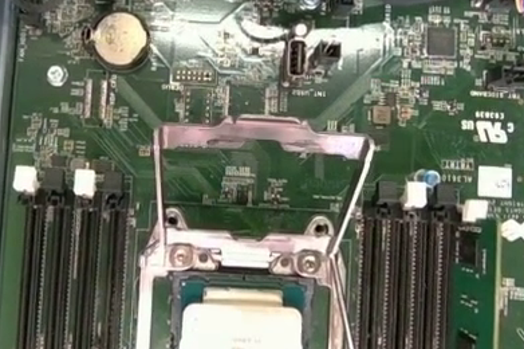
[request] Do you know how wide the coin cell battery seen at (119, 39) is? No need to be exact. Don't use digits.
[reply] two centimetres
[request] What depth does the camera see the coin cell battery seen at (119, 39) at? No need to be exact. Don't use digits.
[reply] twenty centimetres
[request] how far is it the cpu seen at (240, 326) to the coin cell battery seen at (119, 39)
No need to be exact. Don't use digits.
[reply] eleven centimetres
